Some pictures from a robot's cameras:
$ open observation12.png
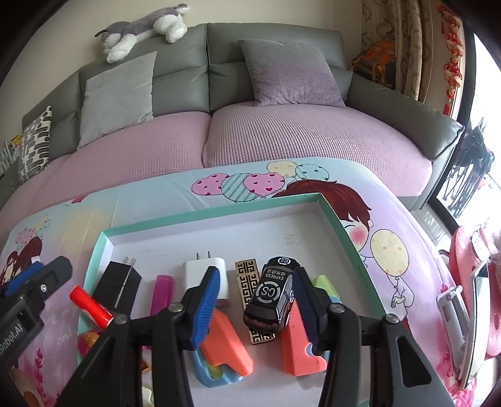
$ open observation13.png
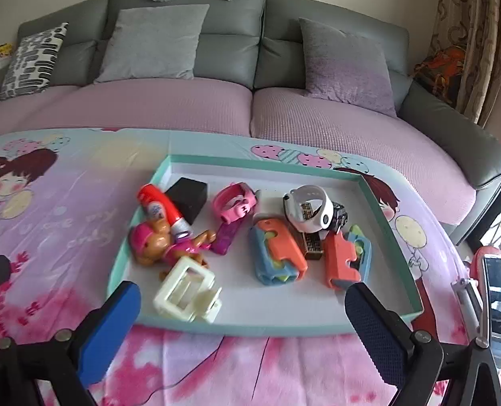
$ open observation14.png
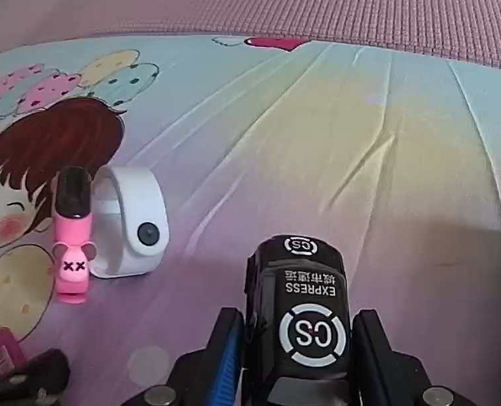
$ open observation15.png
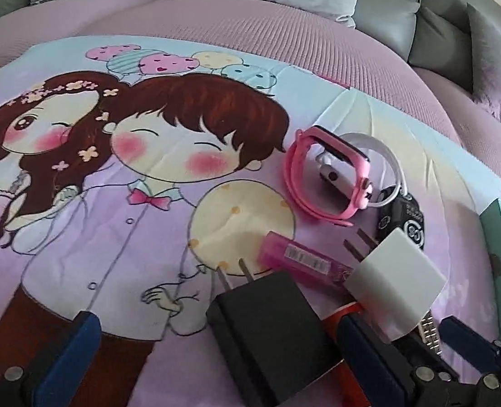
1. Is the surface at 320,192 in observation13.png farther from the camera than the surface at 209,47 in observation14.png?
no
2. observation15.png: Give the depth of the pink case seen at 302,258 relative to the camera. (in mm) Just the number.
145
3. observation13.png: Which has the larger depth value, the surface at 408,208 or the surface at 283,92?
surface at 283,92
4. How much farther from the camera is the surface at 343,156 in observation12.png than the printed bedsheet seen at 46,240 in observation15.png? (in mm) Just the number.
276
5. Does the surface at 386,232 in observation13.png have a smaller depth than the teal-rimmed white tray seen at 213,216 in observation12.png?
no
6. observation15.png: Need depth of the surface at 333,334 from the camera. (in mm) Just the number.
106
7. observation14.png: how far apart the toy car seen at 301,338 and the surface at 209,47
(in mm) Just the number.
283
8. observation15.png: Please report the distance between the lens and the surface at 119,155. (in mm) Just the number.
170
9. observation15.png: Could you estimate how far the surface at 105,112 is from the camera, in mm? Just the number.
193
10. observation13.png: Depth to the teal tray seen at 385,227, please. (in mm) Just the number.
281
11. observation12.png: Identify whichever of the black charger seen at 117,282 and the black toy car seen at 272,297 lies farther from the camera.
black charger
